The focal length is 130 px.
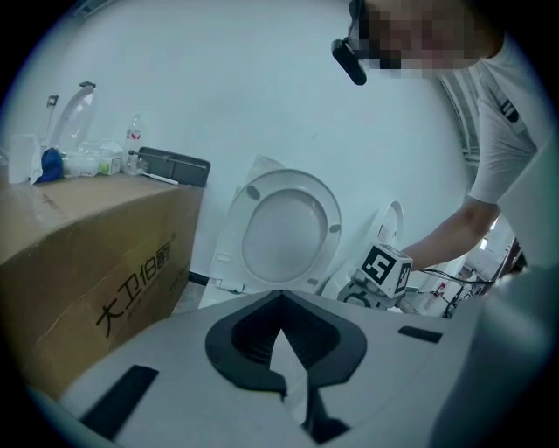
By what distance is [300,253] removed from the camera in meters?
0.406

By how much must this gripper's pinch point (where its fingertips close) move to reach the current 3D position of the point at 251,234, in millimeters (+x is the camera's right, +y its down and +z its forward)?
(-85, -26, 257)

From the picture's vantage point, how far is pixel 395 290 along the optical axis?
155 mm

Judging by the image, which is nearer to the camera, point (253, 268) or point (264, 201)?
point (264, 201)

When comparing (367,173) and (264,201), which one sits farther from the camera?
(367,173)

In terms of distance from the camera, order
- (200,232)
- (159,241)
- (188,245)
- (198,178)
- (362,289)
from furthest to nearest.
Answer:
(200,232), (188,245), (198,178), (159,241), (362,289)

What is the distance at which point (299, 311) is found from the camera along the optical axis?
0.264 feet

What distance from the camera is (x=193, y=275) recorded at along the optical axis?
28.37 inches

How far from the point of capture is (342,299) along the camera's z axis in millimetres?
249

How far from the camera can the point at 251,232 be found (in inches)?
14.36

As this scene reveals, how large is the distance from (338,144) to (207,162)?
627 millimetres

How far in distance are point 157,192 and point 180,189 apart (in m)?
0.107

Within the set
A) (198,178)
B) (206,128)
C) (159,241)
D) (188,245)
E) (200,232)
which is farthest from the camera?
(200,232)

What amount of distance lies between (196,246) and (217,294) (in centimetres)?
40.8

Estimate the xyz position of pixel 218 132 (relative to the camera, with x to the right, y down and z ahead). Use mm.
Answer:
(-277, -421, 504)

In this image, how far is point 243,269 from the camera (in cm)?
37.7

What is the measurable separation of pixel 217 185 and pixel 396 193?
3.726ft

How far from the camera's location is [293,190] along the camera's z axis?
35.1 cm

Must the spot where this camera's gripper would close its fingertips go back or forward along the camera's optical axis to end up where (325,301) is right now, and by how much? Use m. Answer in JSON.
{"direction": "back", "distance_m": 0.022}

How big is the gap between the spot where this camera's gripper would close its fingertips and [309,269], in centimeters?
32.8

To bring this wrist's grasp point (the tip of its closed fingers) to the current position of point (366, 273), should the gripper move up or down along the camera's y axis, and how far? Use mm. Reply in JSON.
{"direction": "down", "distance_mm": 36}

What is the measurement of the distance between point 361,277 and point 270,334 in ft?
0.680

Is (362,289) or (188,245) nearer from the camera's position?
(362,289)

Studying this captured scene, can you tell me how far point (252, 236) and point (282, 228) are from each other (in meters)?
0.088

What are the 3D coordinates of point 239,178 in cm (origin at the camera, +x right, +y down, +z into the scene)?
(-18.5, -21.8, 58.8)

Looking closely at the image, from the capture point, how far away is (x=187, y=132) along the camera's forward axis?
1.547 ft

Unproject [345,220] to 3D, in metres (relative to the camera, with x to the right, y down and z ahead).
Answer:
(0.393, -0.025, 0.735)
